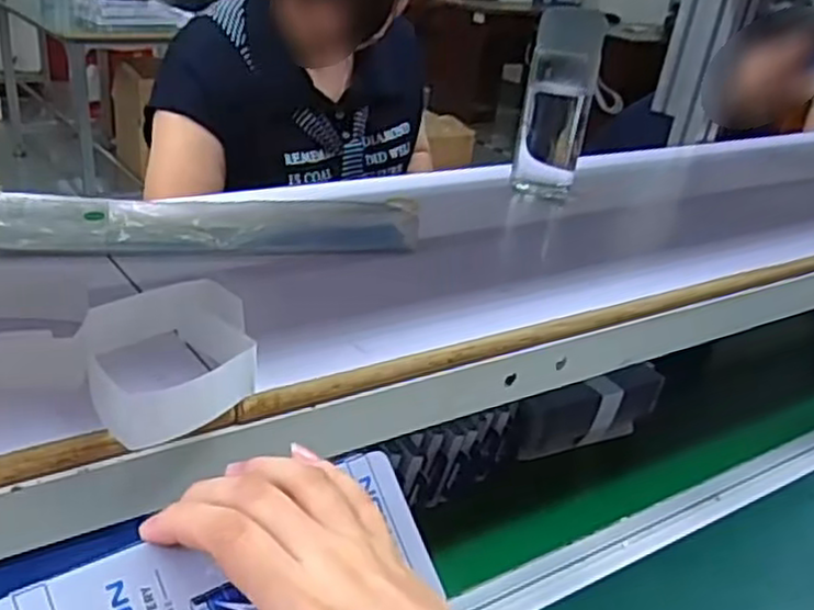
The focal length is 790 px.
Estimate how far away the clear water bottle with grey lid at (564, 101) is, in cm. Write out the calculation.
Edges: (575, 7), (541, 197)
Real size ≈ 17.9 cm
Apparent size = √((575 − 541)² + (197 − 7)²) = 193 px
Distance = focal length × real size ÷ apparent size = 790 × 17.9 ÷ 193 = 73.3 cm
